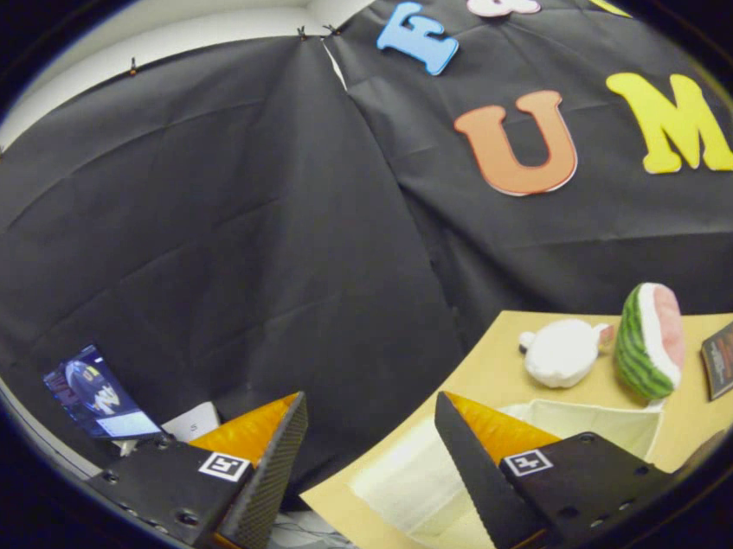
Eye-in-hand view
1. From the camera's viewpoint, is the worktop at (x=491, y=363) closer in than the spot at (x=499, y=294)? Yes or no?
yes
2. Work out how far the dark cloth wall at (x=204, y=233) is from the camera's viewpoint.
around 0.694 m
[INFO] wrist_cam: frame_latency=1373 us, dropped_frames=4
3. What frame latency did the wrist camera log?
The wrist camera logged a frame latency of 1373 us.
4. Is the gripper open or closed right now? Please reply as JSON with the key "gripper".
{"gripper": "open"}
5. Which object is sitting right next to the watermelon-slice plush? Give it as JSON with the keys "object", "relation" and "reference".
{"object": "white plush toy", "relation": "next to", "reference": "watermelon-slice plush"}
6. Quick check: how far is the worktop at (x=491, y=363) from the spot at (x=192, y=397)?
around 0.910 m
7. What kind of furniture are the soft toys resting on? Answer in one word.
Table
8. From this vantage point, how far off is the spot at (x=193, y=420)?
around 0.682 m
